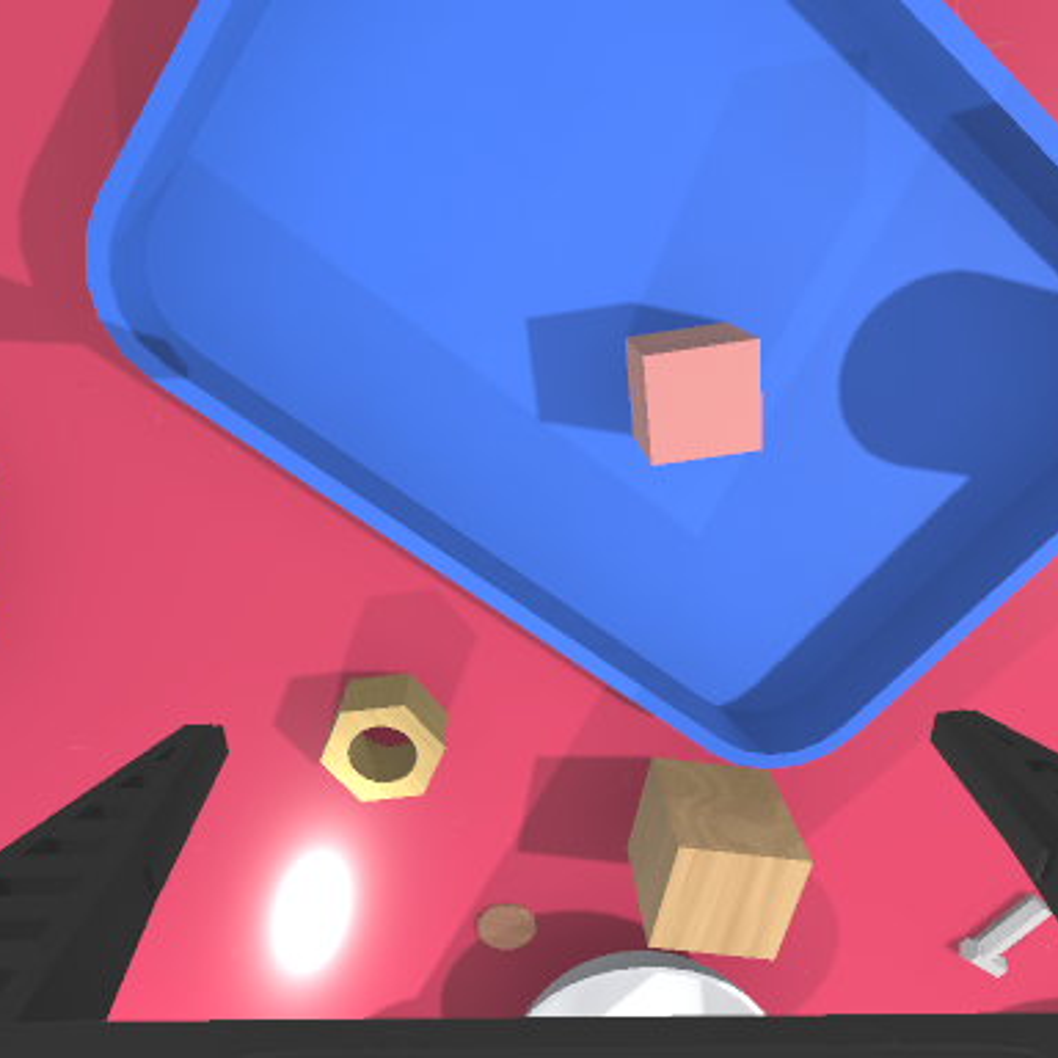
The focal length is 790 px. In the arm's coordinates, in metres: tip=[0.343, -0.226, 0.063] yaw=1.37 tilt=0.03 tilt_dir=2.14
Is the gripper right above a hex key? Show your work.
Hex key: at (1004, 935)
Going straight down, the gripper lands at: (526, 432)
Gap right in the picture ~ 0.196 m
Gap up in the picture ~ -0.221 m
Picture right, in the arm's axes = (cos(yaw), sin(yaw)) = (cos(1.37), sin(1.37)) = (0.199, 0.980)
Picture up, in the arm's axes = (-sin(yaw), cos(yaw)) = (-0.980, 0.199)
Move = gap right * picture right + gap up * picture up = 0.196 * (0.199, 0.980) + (-0.221) * (-0.980, 0.199) = (0.256, 0.148) m
Goal = tip + move = (0.343, -0.226) + (0.256, 0.148) = (0.599, -0.078) m
Length of the move = sqrt(0.256**2 + 0.148**2) = 0.296 m
Lined up (within 0.02 m)? 0.296 >= 0.02, so no
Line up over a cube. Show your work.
Cube: at (695, 392)
Going straight down, the gripper lands at: (526, 432)
Gap right in the picture ~ 0.044 m
Gap up in the picture ~ 0.018 m
Picture right, in the arm's axes = (cos(yaw), sin(yaw)) = (cos(1.37), sin(1.37)) = (0.199, 0.980)
Picture up, in the arm's axes = (-sin(yaw), cos(yaw)) = (-0.980, 0.199)
Move = gap right * picture right + gap up * picture up = 0.044 * (0.199, 0.980) + 0.018 * (-0.980, 0.199) = (-0.009, 0.047) m
Goal = tip + move = (0.343, -0.226) + (-0.009, 0.047) = (0.334, -0.179) m
Length of the move = sqrt((-0.009)**2 + 0.047**2) = 0.048 m
Already lined up (within 0.02 m)? 0.048 >= 0.02, so no
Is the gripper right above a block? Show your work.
Block: at (714, 861)
Going straight down, the gripper lands at: (526, 432)
Gap right in the picture ~ 0.059 m
Gap up in the picture ~ -0.137 m
Picture right, in the arm's axes = (cos(yaw), sin(yaw)) = (cos(1.37), sin(1.37)) = (0.199, 0.980)
Picture up, in the arm's axes = (-sin(yaw), cos(yaw)) = (-0.980, 0.199)
Move = gap right * picture right + gap up * picture up = 0.059 * (0.199, 0.980) + (-0.137) * (-0.980, 0.199) = (0.146, 0.031) m
Goal = tip + move = (0.343, -0.226) + (0.146, 0.031) = (0.489, -0.195) m
Length of the move = sqrt(0.146**2 + 0.031**2) = 0.149 m
Lined up (within 0.02 m)? 0.149 >= 0.02, so no
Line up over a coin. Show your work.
Coin: at (505, 927)
Going straight down, the gripper lands at: (526, 432)
Gap right in the picture ~ -0.012 m
Gap up in the picture ~ -0.216 m
Picture right, in the arm's axes = (cos(yaw), sin(yaw)) = (cos(1.37), sin(1.37)) = (0.199, 0.980)
Picture up, in the arm's axes = (-sin(yaw), cos(yaw)) = (-0.980, 0.199)
Move = gap right * picture right + gap up * picture up = -0.012 * (0.199, 0.980) + (-0.216) * (-0.980, 0.199) = (0.209, -0.055) m
Goal = tip + move = (0.343, -0.226) + (0.209, -0.055) = (0.552, -0.281) m
Length of the move = sqrt(0.209**2 + (-0.055)**2) = 0.216 m
Already lined up (within 0.02 m)? 0.216 >= 0.02, so no
